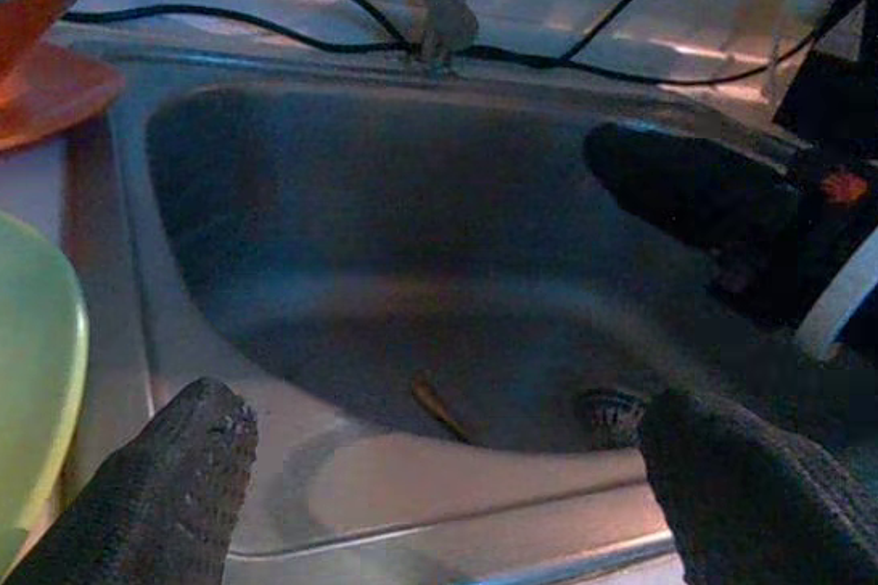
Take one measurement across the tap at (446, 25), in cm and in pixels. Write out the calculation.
Physical span ≈ 3.6 cm
Edges: (424, 27), (476, 24)
Apparent span = sqrt((476 - 424)^2 + (27 - 24)^2) = 52 px
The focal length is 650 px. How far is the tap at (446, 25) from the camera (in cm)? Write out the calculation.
Distance from the camera = focal length * physical span / apparent span = 650 * 3.6 / 52 = 45.0 cm
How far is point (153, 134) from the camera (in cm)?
33.7
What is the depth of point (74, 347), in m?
0.16
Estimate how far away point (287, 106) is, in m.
0.42
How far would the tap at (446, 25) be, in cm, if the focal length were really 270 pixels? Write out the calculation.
Distance from the camera = focal length * physical span / apparent span = 270 * 3.6 / 52 = 18.7 cm
